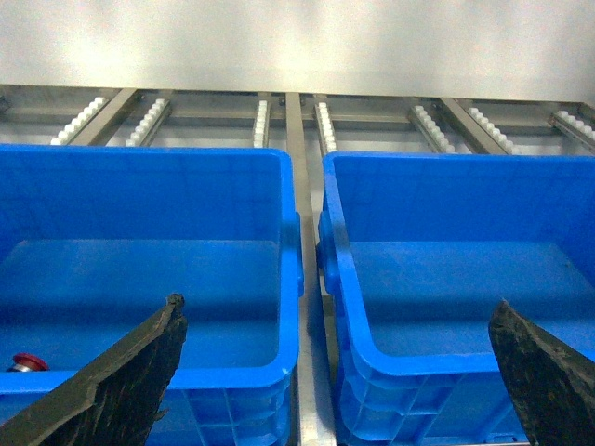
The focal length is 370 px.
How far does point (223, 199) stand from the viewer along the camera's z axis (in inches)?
20.67

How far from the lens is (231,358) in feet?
1.44

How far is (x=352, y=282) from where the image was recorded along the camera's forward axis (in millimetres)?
327

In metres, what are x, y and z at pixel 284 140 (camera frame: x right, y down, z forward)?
(-0.050, -0.240, 0.996)

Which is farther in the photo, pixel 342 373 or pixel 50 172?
pixel 50 172

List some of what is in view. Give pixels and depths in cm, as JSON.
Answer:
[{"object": "red cap", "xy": [28, 360], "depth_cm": 40.2}]

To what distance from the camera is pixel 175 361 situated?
0.304 ft

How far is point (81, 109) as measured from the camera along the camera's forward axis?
1.07 metres

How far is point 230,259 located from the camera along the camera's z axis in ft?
1.80

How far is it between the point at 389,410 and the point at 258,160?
1.069 ft

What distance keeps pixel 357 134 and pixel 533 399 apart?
1.07 meters

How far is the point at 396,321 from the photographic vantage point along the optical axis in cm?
49.5

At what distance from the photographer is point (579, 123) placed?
3.463ft

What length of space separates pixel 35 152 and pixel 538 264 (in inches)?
28.70

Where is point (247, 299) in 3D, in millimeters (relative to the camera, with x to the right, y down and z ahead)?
(-74, 92, 502)

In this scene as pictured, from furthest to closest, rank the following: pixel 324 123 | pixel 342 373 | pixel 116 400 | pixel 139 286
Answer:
pixel 324 123, pixel 139 286, pixel 342 373, pixel 116 400

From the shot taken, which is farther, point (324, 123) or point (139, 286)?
point (324, 123)

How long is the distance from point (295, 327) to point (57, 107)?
44.39 inches
